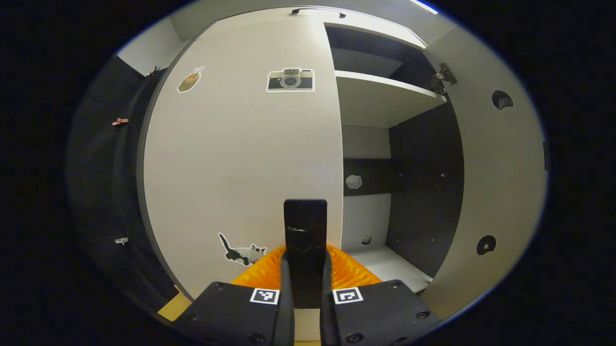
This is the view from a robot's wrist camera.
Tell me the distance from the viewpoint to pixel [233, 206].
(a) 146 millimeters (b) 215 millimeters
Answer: a
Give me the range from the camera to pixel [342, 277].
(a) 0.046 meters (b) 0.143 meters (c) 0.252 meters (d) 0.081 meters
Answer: d
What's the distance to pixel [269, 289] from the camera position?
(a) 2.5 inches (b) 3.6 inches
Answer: a
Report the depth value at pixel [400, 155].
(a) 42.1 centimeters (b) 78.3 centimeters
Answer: a
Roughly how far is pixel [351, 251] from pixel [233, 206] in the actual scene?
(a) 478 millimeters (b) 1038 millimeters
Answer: a
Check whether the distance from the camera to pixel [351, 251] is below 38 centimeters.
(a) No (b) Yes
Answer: a
